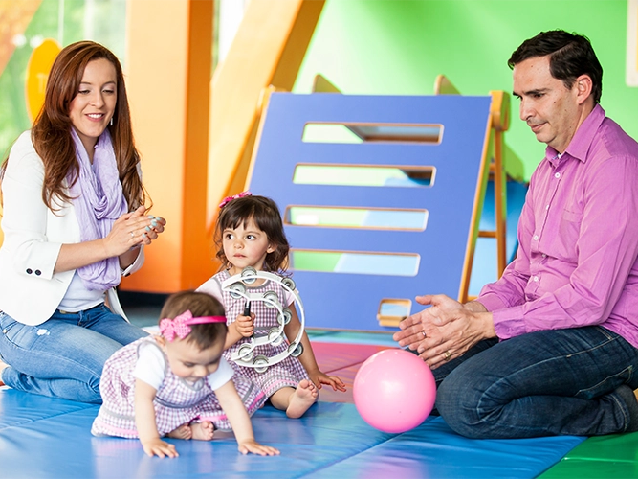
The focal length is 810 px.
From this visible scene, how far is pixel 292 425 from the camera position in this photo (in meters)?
2.43

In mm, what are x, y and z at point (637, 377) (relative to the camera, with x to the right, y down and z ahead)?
(933, 405, 2382)

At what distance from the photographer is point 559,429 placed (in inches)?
91.1

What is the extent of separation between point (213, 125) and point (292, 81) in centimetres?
78

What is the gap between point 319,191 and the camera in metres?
4.75

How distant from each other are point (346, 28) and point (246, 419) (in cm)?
709

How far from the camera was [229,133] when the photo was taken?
658cm

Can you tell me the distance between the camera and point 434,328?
2.37 m

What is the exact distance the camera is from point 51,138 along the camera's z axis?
2.70m

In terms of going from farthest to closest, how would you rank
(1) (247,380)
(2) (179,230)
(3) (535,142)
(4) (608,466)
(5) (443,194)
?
(3) (535,142), (2) (179,230), (5) (443,194), (1) (247,380), (4) (608,466)

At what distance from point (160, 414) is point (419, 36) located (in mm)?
6800

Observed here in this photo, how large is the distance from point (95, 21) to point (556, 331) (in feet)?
21.4

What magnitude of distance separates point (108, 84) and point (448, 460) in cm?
167

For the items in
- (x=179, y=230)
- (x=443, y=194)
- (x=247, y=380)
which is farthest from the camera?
(x=179, y=230)

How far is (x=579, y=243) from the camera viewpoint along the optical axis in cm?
229

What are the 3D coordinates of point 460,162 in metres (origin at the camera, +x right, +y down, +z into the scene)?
(0.80, -0.43, 4.58)

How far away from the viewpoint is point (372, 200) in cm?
466

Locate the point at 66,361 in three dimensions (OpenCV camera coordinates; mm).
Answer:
(-812, 392, 2625)

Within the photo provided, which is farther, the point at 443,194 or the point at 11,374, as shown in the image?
the point at 443,194

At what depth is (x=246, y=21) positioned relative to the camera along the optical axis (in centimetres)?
683

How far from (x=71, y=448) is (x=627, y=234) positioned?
1575mm

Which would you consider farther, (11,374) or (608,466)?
(11,374)

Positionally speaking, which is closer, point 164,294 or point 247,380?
point 247,380
